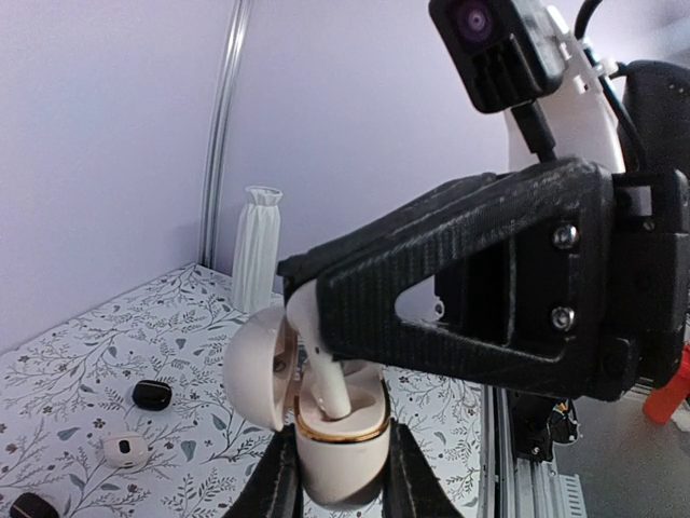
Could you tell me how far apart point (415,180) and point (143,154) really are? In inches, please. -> 20.9 inches
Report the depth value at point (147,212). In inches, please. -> 26.5 inches
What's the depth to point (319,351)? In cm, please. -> 7.2 centimeters
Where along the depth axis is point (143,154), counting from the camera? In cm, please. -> 61.8 centimeters
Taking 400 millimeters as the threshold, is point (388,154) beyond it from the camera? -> Yes
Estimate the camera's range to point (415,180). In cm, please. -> 69.7 centimeters
